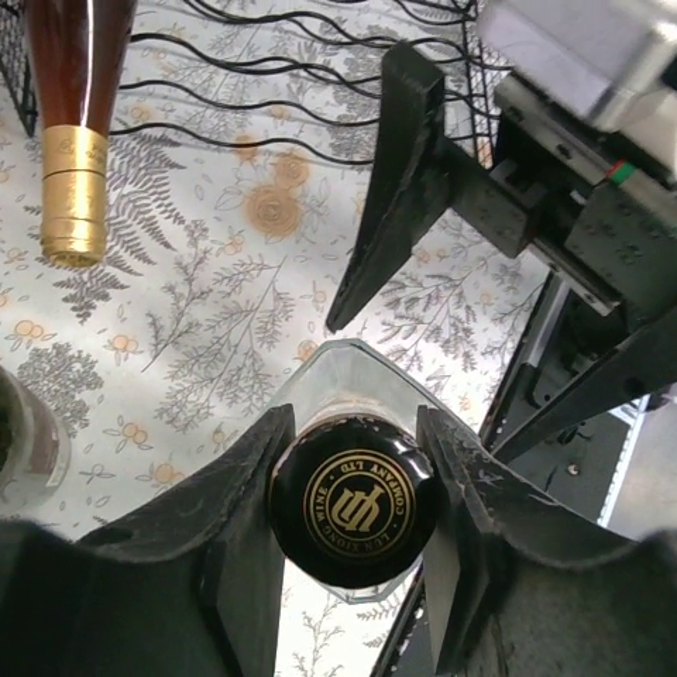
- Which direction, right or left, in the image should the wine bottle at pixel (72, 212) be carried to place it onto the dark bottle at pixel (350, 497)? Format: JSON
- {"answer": "right"}
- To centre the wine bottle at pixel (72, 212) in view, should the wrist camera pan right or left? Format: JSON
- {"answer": "left"}
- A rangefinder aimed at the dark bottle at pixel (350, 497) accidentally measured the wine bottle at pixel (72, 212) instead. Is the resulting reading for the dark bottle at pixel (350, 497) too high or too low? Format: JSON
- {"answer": "too high"}
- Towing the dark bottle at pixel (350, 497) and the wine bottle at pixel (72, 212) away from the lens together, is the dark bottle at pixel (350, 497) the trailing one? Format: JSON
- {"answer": "yes"}
